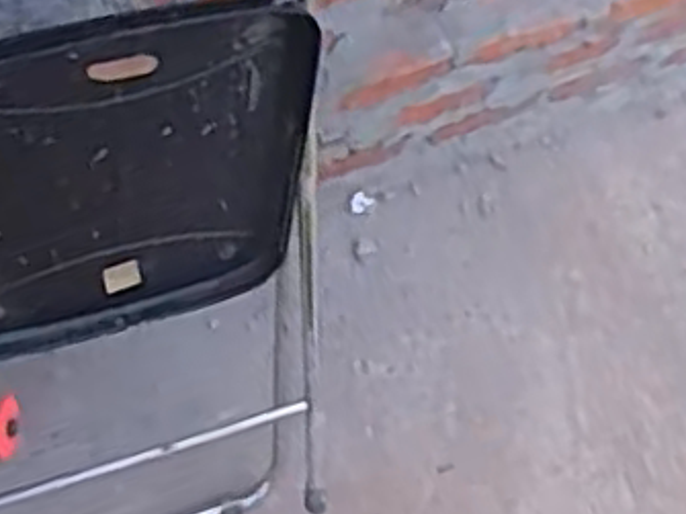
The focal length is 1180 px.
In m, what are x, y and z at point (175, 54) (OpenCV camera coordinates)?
(-0.147, -0.178, 1.019)

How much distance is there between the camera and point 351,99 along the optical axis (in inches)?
64.29

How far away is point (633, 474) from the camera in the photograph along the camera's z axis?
1702 mm

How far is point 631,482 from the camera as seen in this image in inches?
66.62

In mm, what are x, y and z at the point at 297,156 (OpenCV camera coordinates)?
(-46, -100, 1178)

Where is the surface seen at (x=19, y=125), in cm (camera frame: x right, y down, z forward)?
(-28.0, -11.3, 99.0)

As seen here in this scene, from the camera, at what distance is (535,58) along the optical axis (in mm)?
1824

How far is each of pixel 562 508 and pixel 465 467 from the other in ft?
0.440

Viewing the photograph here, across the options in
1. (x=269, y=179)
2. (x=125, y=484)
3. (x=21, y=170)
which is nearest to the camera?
(x=21, y=170)

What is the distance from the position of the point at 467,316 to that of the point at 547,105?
39.3 cm

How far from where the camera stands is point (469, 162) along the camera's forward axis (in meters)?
1.896

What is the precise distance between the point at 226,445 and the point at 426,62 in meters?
0.595

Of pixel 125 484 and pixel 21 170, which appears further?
pixel 125 484

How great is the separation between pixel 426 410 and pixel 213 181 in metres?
0.640

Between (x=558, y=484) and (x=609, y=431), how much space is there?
4.75 inches

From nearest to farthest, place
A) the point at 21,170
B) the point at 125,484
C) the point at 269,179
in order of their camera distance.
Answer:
the point at 21,170
the point at 269,179
the point at 125,484

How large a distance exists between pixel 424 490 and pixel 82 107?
819 mm

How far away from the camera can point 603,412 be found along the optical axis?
5.726ft

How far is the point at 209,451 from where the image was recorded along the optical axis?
1.518m

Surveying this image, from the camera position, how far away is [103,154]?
107.4 cm

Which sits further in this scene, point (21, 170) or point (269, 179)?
point (269, 179)

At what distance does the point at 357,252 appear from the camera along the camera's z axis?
1789mm
